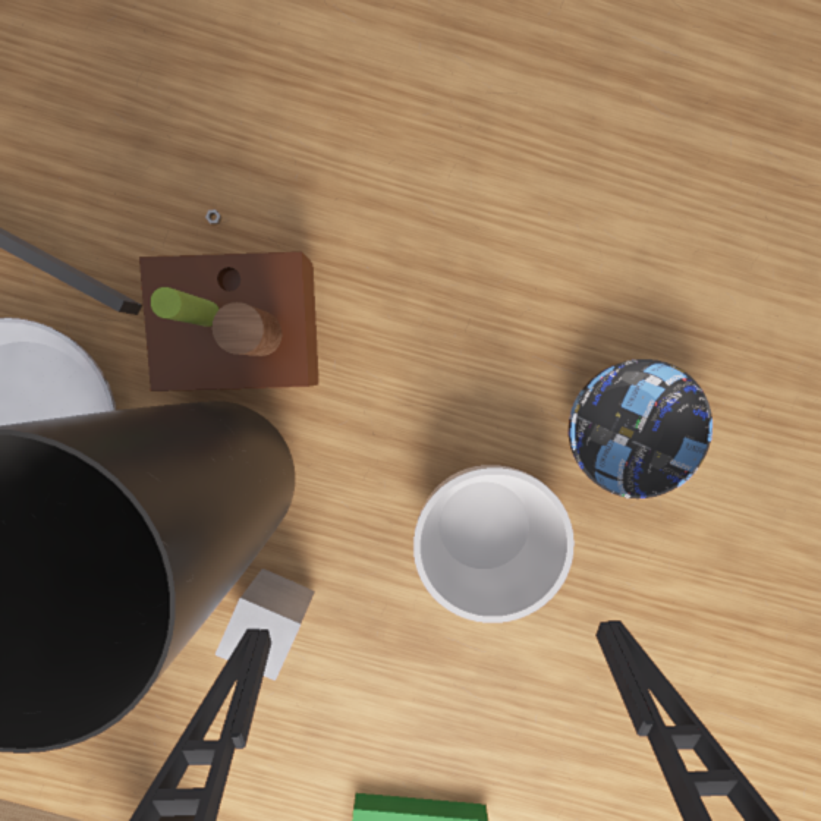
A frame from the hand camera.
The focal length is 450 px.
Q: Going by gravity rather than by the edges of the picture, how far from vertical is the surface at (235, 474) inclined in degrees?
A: 1
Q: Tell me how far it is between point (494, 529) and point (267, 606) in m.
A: 0.188
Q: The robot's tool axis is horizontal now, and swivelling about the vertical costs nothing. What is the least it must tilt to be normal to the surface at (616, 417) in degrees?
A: 90
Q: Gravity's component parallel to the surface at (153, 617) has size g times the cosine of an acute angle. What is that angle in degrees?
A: 1
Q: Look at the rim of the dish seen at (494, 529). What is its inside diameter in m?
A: 0.109
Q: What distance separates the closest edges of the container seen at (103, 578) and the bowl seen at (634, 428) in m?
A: 0.218
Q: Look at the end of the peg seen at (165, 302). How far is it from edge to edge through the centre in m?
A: 0.018
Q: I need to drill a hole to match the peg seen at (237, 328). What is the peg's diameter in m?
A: 0.033
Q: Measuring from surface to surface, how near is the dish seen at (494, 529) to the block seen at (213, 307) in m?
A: 0.121
